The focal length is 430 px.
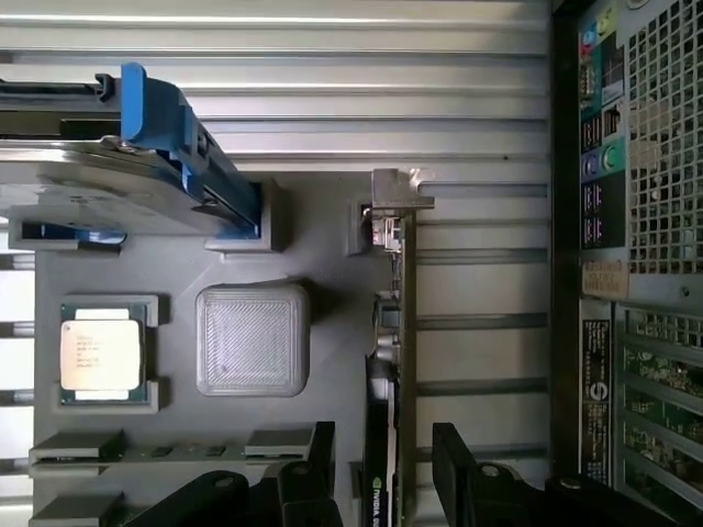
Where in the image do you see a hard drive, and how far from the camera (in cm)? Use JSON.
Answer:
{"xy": [100, 181], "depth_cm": 12.1}

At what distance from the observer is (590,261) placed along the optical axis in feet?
0.77

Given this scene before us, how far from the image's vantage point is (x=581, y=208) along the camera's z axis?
0.24 metres

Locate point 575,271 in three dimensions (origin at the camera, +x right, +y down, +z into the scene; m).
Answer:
(0.127, 0.002, 0.243)

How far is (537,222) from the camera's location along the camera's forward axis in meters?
0.26

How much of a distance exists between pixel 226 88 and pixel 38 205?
0.447ft

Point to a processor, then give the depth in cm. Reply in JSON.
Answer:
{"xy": [102, 352], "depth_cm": 23.1}

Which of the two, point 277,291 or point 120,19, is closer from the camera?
point 277,291

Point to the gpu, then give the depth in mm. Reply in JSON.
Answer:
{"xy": [404, 329], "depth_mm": 178}

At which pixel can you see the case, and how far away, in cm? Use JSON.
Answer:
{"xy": [626, 221], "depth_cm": 20.4}

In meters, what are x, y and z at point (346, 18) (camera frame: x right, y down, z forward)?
(-0.002, -0.152, 0.260)

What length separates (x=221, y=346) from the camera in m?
0.11

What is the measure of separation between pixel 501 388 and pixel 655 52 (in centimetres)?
18.8

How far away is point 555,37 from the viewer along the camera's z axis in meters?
0.24

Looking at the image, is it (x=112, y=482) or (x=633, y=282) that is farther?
(x=112, y=482)

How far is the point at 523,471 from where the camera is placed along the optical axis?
0.855ft

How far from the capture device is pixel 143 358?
0.769 ft

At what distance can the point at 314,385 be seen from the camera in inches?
9.91

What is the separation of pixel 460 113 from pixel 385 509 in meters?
0.22

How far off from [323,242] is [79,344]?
0.14m

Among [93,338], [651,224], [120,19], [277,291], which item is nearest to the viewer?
[277,291]
